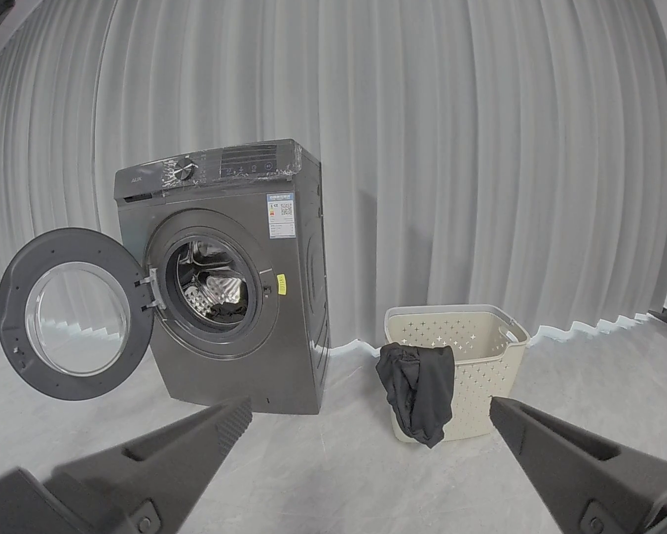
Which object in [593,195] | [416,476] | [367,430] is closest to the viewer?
[416,476]

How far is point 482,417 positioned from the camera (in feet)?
1.94

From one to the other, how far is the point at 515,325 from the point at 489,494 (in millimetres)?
477

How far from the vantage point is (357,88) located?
3.015ft

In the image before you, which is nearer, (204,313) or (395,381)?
(395,381)

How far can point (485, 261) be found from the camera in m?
0.99

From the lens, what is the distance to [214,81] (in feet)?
3.24

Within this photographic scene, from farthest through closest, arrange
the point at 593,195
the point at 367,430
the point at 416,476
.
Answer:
the point at 593,195
the point at 367,430
the point at 416,476

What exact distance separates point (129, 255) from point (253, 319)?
41.6 cm

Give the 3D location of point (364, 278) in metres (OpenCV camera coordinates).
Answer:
(0.135, 0.051, 1.120)

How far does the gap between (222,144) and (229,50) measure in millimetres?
426

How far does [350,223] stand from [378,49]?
720mm

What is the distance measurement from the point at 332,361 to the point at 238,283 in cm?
53.2

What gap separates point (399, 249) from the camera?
1080mm

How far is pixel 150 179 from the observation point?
2.062 feet

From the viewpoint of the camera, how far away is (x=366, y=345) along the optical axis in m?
1.21

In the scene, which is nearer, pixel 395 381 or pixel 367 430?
pixel 395 381

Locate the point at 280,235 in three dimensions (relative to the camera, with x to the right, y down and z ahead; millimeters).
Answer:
(-132, -80, 638)

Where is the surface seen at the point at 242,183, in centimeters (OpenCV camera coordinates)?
(-22.7, -20.4, 60.8)

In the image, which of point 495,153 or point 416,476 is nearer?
point 416,476

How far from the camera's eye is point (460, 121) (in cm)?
87.1

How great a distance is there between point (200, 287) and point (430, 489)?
1056 mm

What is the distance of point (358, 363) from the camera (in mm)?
1092
